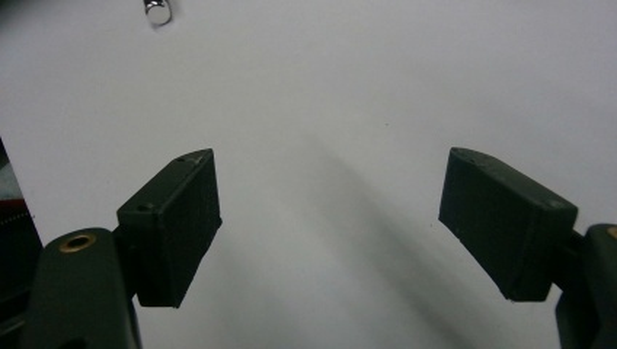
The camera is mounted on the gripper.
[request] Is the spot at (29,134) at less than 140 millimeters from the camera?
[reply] No.
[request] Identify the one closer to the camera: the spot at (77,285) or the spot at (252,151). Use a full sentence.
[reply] Comparing the spot at (77,285) and the spot at (252,151), the smaller distance from the camera belongs to the spot at (77,285).
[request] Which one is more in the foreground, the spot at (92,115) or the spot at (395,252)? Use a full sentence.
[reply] For the spot at (92,115) versus the spot at (395,252), closer to the camera is the spot at (395,252).
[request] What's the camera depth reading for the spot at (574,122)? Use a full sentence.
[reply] In this image, the depth of the spot at (574,122) is roughly 146 millimeters.
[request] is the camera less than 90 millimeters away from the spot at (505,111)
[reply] No.
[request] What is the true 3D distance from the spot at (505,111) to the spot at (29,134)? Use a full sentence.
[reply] Measured in 3D, the distance from the spot at (505,111) to the spot at (29,134) is 317 millimeters.
